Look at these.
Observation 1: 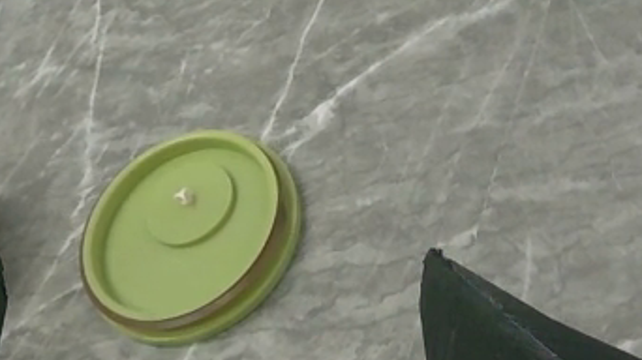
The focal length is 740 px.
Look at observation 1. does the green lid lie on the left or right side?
Left
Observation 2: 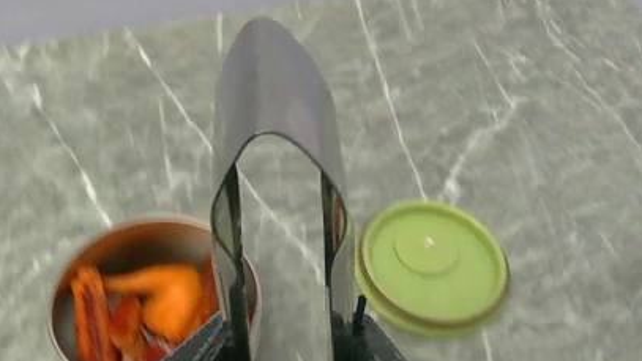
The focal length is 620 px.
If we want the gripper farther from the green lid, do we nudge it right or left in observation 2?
Left
